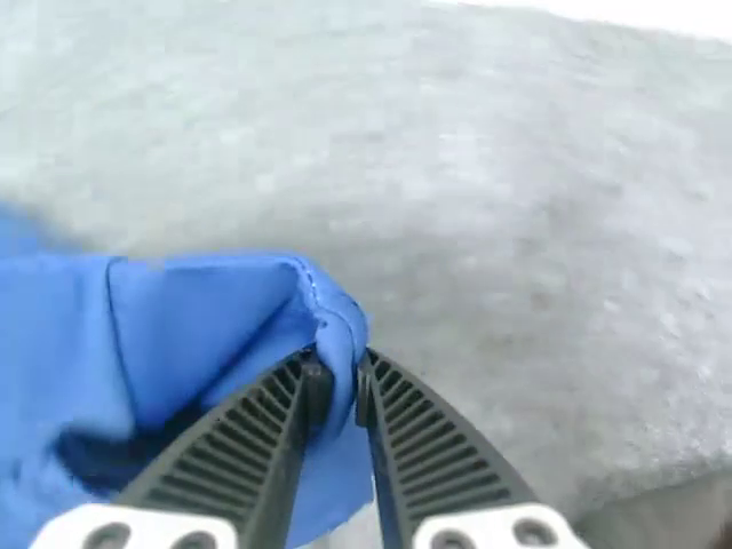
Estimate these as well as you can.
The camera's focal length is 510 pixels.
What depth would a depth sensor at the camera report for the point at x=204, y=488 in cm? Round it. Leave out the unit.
8
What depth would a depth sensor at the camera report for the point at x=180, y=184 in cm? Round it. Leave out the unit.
26
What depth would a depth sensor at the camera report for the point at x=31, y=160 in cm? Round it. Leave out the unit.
25
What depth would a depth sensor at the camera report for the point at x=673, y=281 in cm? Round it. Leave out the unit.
26
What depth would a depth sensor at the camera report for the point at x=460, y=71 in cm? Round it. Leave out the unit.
29
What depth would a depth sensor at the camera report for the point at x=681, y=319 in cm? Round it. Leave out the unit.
26
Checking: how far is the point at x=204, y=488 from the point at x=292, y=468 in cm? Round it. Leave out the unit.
2
